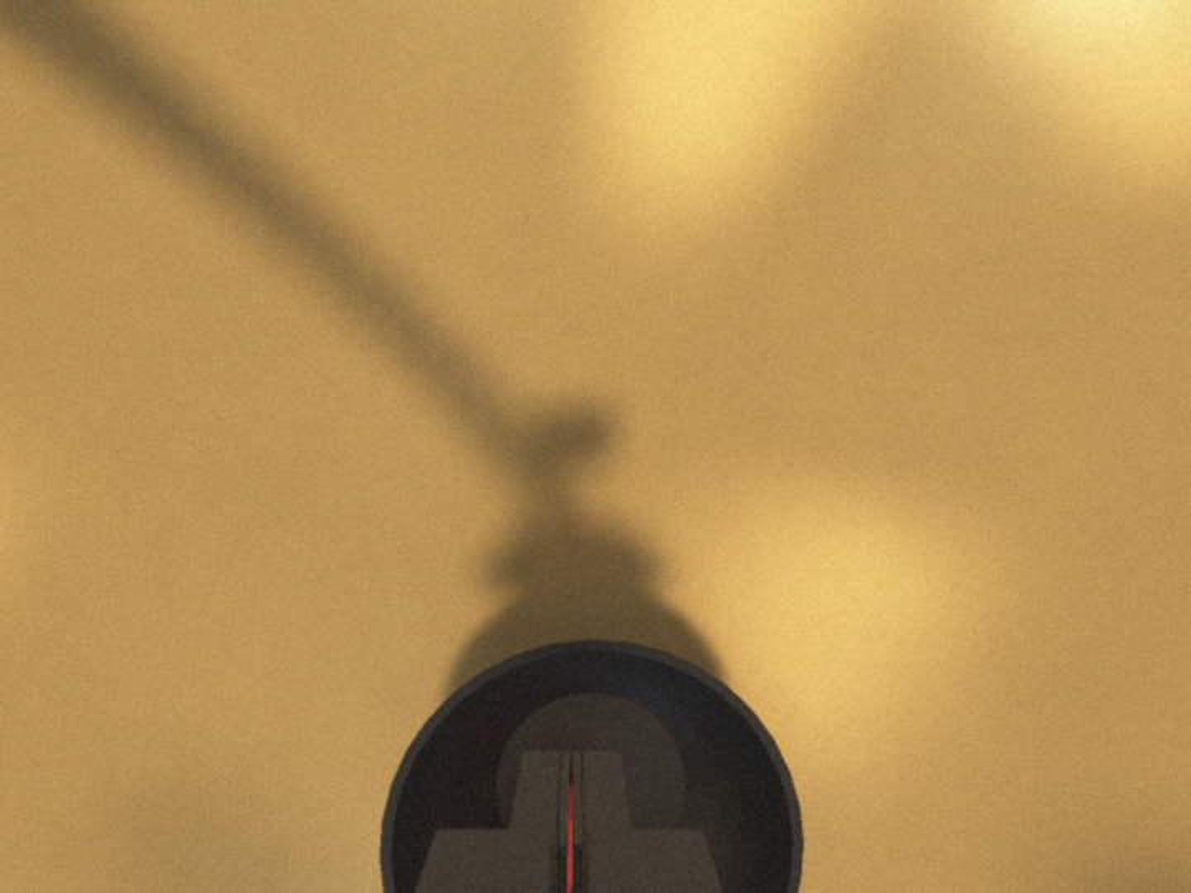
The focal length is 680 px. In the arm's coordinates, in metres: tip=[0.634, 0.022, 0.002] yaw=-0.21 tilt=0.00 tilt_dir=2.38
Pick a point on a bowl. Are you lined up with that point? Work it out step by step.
Bowl: at (602, 705)
Going straight down, the gripper lands at: (572, 681)
Offset right in the image ≈ 0.009 m
Offset up in the image ≈ -0.008 m
Image right, in the arm's axes = (cos(yaw), sin(yaw)) = (cos(-0.21), sin(-0.21)) = (0.978, -0.208)
Image up, in the arm's axes = (-sin(yaw), cos(yaw)) = (0.208, 0.978)
Move = offset right × image right + offset up × image up = 0.009 × (0.978, -0.208) + (-0.008) × (0.208, 0.978) = (0.007, -0.010) m
New position = tip + move = (0.634, 0.022) + (0.007, -0.010) = (0.641, 0.012) m
Distance to move = √(0.007² + (-0.010)²) = 0.012 m
Lined up (within 0.02 m)? 0.012 < 0.02, so yes
